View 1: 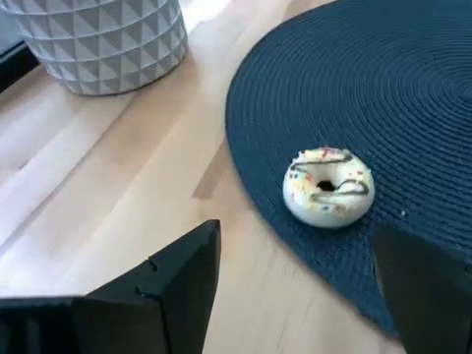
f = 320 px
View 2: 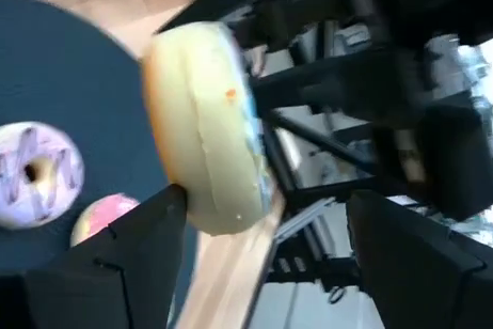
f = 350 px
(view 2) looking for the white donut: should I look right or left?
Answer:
Left.
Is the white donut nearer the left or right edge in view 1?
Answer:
Right.
